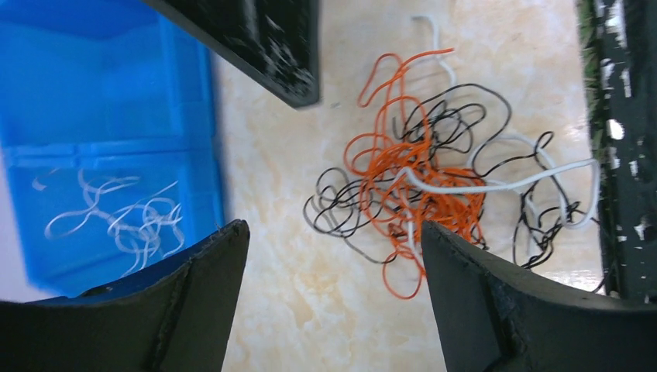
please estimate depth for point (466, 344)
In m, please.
0.098

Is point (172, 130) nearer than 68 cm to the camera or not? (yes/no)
yes

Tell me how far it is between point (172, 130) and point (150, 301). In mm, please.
260

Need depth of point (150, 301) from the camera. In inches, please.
2.9

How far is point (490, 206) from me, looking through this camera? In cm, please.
23.0

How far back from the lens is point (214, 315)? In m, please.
0.110

